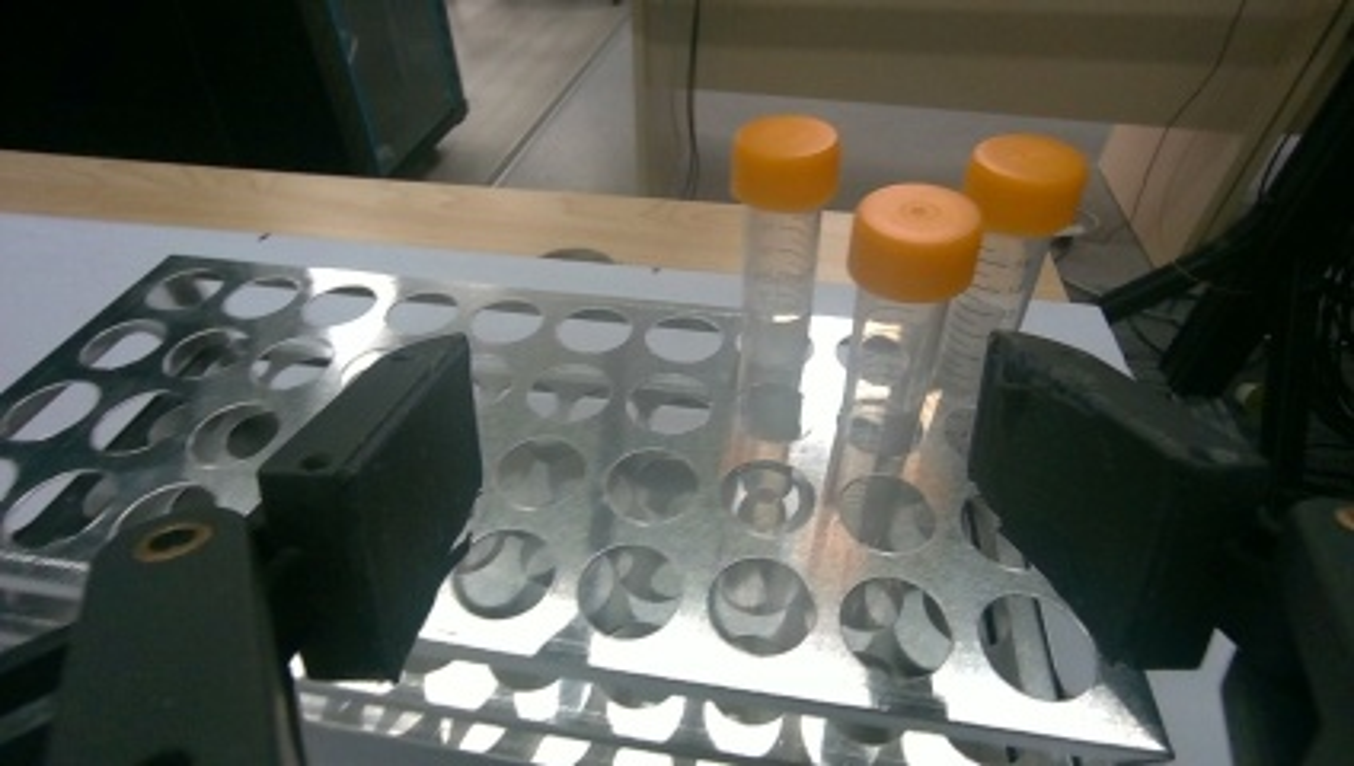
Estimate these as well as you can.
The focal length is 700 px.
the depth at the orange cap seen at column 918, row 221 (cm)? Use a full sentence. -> The z-distance from the camera to the orange cap seen at column 918, row 221 is 11.3 centimeters.
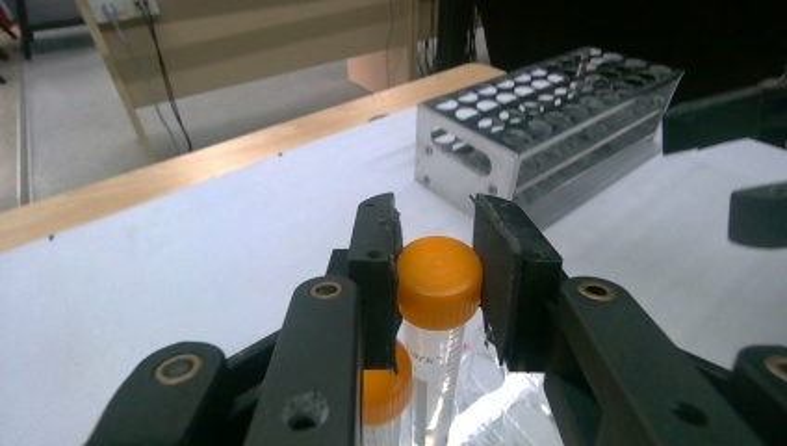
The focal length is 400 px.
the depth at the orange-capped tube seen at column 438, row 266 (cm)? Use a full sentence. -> The z-distance from the camera to the orange-capped tube seen at column 438, row 266 is 9.1 centimeters.
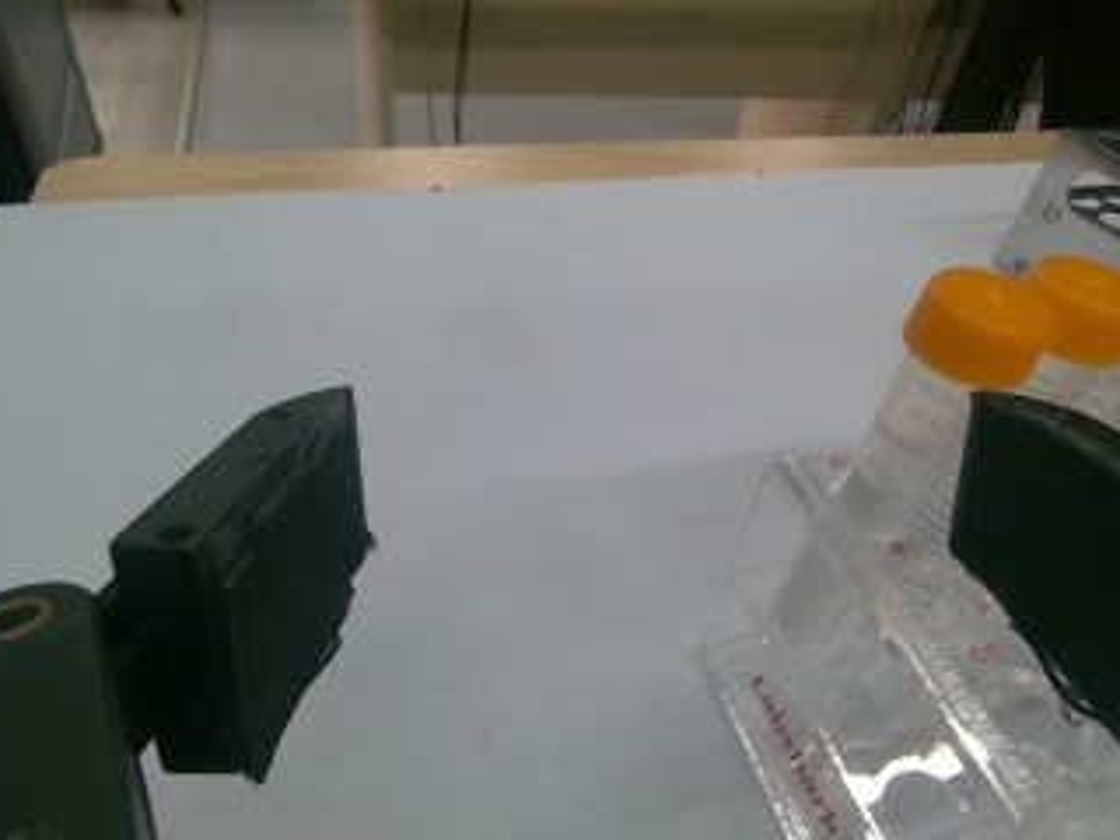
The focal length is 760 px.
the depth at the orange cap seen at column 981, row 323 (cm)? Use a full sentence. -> The z-distance from the camera to the orange cap seen at column 981, row 323 is 11.7 centimeters.
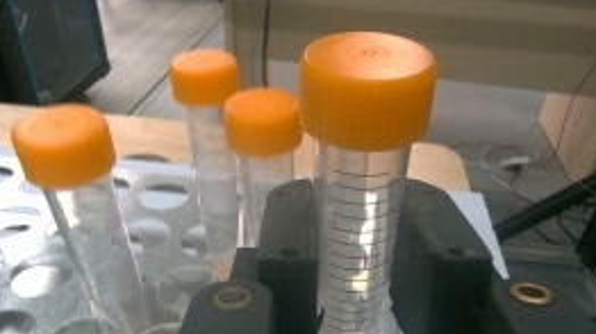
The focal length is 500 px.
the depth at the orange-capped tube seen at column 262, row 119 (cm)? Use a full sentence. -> The z-distance from the camera to the orange-capped tube seen at column 262, row 119 is 12.9 centimeters.
